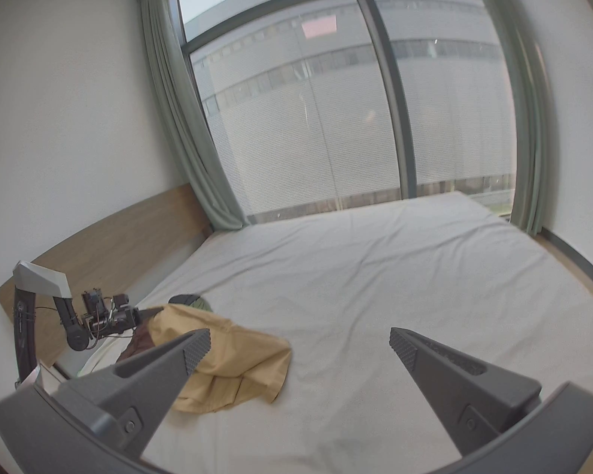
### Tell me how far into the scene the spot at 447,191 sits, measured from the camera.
115.6cm.

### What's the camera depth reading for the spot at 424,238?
75.3cm.

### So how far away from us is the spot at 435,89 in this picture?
89.4cm.

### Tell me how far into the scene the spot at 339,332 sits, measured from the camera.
49.0cm.

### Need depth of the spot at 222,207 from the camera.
147.0cm.

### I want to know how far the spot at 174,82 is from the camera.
104.4cm.

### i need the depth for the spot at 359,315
52.3cm.

